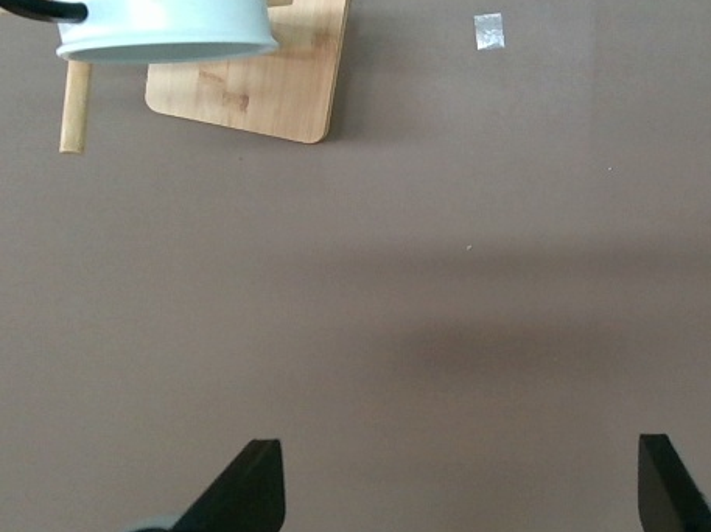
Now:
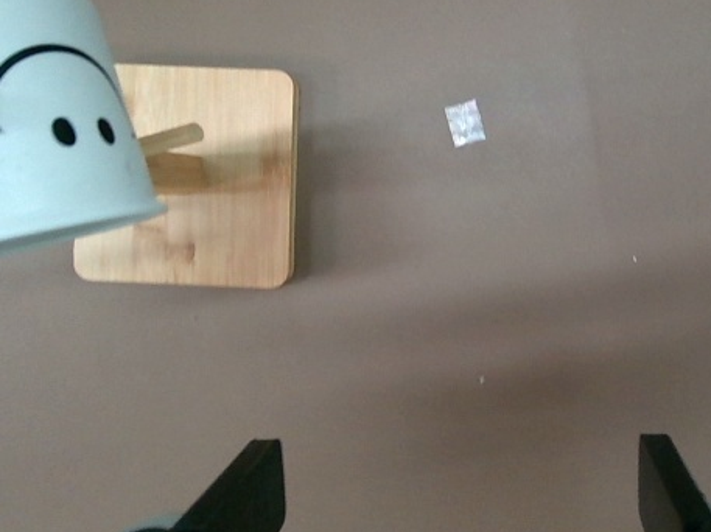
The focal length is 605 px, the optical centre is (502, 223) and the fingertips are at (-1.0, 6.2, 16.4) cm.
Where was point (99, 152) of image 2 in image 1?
out of view
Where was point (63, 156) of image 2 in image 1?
out of view
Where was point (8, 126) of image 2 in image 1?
out of view
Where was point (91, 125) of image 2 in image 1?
out of view
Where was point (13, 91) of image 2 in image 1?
out of view
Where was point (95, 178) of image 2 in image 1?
[244, 13]
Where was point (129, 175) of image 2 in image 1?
[262, 16]
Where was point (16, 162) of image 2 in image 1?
out of view
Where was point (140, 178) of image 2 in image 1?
[266, 20]
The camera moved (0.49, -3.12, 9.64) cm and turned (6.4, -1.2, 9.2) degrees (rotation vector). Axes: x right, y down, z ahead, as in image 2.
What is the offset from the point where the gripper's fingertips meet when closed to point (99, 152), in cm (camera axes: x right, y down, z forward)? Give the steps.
Same point in image 1: out of view, so can't triangulate
Depth ≈ 19.2 cm
Right of the camera = (x - centre x) * depth / focal length = (99 - 502) * 19.2 / 605 = -12.8 cm
Down from the camera = (y - centre y) * depth / focal length = (152 - 223) * 19.2 / 605 = -2.3 cm
Offset = (right, down, depth) - fingertips = (-12.8, -2.3, 19.2) - (-1.0, 6.2, 16.4) = (-11.8, -8.5, 2.8) cm
Between the fingers? no
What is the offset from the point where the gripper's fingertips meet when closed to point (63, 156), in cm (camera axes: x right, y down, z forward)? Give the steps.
Same point in image 1: out of view, so can't triangulate
Depth ≈ 18.1 cm
Right of the camera ≈ -13.3 cm
Down from the camera ≈ -2.0 cm
Offset = (right, down, depth) - fingertips = (-13.3, -2.0, 18.1) - (-1.0, 6.2, 16.4) = (-12.3, -8.2, 1.7) cm
Between the fingers? no
